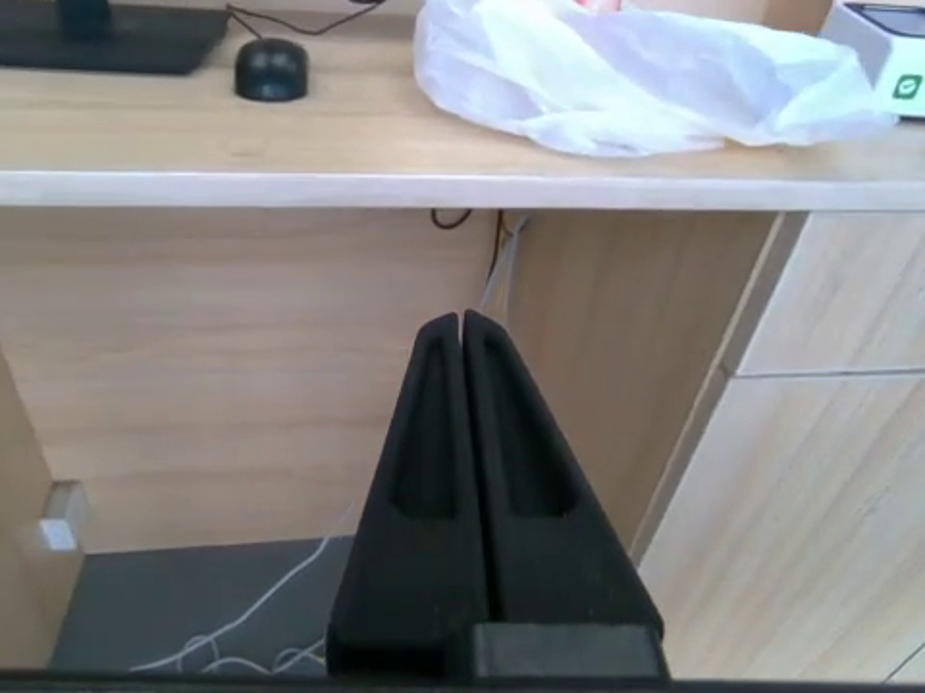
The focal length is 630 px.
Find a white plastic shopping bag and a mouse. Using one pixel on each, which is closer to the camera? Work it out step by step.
White plastic shopping bag: at (633, 83), depth ≈ 35.6 cm
Mouse: at (272, 58), depth ≈ 42.7 cm
Comparison: 35.6 < 42.7
Closer to the camera: white plastic shopping bag
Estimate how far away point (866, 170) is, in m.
0.39
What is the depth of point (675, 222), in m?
0.49
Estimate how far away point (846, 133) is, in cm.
35.1
